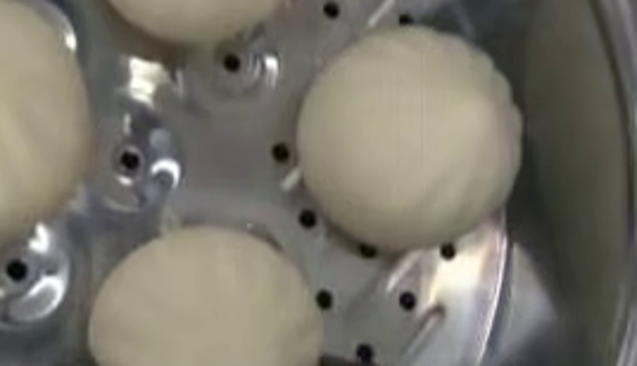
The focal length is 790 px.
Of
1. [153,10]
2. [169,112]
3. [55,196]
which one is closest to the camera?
[55,196]

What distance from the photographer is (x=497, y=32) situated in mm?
288

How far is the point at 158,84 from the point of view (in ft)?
0.862

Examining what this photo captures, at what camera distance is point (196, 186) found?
26.0 centimetres

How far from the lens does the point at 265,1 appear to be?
24.7 centimetres

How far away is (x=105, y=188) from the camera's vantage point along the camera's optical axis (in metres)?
0.248

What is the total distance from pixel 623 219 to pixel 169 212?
5.41 inches

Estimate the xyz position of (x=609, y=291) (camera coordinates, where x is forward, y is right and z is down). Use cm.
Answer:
(24.4, 8.2, 3.2)

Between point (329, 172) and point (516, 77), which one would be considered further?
point (516, 77)

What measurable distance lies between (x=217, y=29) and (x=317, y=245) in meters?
0.081

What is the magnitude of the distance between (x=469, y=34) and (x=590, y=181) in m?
0.070

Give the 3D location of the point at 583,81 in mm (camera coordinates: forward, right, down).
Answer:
(266, 81, -32)

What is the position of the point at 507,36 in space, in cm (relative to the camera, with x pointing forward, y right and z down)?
(28.5, 6.3, -5.0)

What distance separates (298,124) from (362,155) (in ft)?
0.126

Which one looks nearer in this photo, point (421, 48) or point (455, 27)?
point (421, 48)

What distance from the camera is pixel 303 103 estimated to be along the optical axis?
0.281 meters

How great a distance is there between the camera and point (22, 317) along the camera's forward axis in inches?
8.99

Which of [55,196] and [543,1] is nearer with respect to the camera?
[55,196]

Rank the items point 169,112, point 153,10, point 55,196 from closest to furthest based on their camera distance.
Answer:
point 55,196
point 153,10
point 169,112

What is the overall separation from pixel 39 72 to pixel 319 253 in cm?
11.4

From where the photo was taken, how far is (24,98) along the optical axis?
20.1cm

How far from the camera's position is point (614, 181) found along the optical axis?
0.837ft

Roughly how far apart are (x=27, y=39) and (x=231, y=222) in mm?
91
